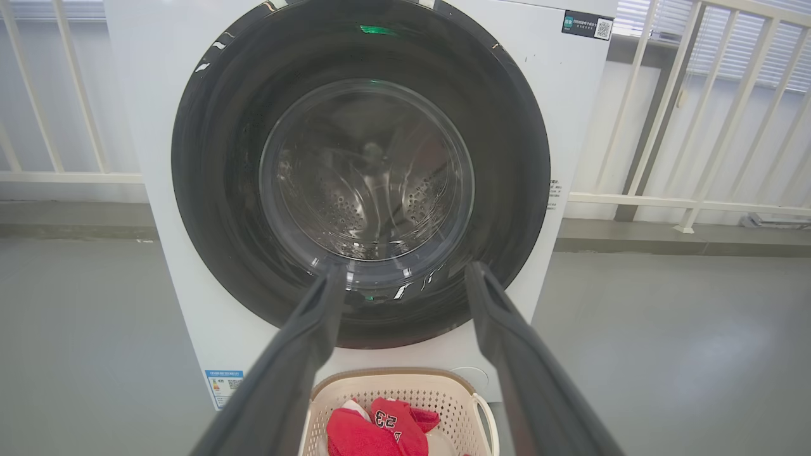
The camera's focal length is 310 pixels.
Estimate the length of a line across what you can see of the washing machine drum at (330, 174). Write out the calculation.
True size ≈ 47.6 cm
Opposite edges: (172, 174), (548, 174)
Size in pixels = 548 − 172 = 376 px
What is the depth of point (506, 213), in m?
0.434
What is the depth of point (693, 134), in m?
1.469
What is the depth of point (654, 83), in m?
1.405
